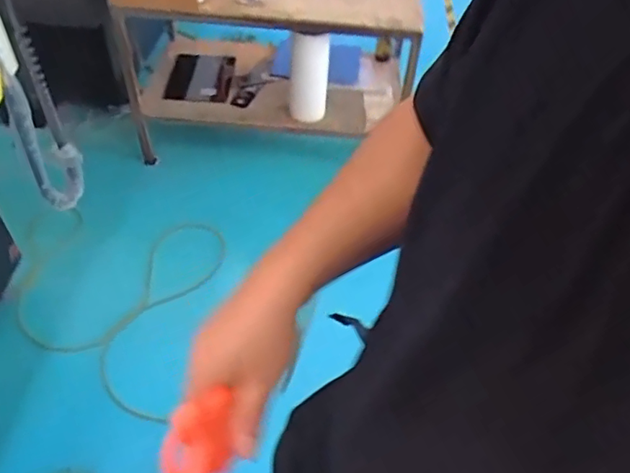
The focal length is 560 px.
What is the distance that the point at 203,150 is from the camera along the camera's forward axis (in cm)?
194.4

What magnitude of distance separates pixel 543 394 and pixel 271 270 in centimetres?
23.4

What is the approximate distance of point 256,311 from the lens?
41.4 centimetres

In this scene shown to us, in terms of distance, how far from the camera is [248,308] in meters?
0.415

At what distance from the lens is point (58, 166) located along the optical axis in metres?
1.369

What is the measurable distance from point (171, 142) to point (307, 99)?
47.7 centimetres

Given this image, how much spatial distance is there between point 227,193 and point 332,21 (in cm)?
81.8

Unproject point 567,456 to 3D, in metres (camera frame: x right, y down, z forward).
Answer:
(0.099, 0.086, 0.218)

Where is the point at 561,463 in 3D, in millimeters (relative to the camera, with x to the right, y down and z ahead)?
(97, 90, 220)

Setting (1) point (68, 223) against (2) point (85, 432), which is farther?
(1) point (68, 223)

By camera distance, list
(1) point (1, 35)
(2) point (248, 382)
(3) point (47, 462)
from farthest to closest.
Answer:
(3) point (47, 462)
(1) point (1, 35)
(2) point (248, 382)

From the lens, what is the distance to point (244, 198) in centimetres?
213.7

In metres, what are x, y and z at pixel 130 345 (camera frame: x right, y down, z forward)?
(-0.487, 0.289, 1.476)

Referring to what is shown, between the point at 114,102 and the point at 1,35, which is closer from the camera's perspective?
the point at 1,35

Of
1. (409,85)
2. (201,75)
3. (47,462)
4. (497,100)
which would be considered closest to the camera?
(497,100)

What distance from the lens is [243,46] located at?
82.21 inches

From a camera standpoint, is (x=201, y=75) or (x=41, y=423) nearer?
(x=41, y=423)

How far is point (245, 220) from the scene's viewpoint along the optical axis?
2177mm

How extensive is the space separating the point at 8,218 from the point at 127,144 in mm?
415

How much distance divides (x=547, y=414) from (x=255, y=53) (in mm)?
1966

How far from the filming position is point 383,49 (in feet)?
6.346

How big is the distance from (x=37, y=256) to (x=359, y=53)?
3.937 feet

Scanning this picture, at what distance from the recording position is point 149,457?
1310mm
